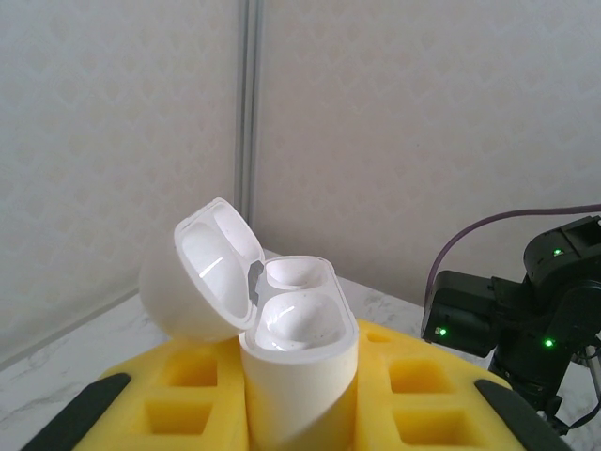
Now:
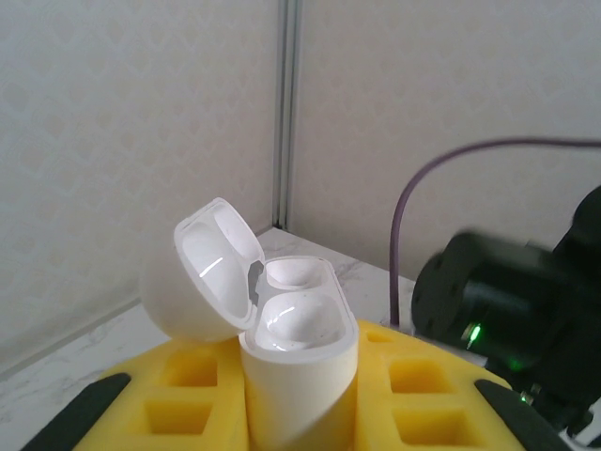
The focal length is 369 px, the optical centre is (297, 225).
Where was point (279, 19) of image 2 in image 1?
[240, 25]
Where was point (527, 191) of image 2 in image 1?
[482, 200]
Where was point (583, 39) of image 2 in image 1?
[529, 58]
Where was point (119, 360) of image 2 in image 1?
[64, 385]
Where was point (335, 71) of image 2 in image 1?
[297, 80]
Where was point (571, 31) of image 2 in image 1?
[519, 49]
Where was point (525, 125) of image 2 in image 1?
[480, 137]
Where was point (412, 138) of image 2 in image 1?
[373, 148]
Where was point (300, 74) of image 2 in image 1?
[262, 82]
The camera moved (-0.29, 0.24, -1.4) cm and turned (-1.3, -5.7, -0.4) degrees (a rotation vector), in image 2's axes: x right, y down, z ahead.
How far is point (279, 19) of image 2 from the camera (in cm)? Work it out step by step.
In image 1: (240, 25)
Lens distortion: small
With the camera's turn undone = (240, 25) rotated by (1.3, 5.7, 0.4) degrees = (278, 16)
Parallax in y = 16 - 19 = -3 px, too small to triangulate
Depth by eye ≈ 73.3 cm
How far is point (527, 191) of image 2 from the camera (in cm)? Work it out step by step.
In image 1: (482, 200)
Lens distortion: small
With the camera's turn undone = (482, 200) rotated by (1.3, 5.7, 0.4) degrees = (531, 191)
Parallax in x = 531 - 527 = 4 px, too small to triangulate
Depth by eye ≈ 62.6 cm
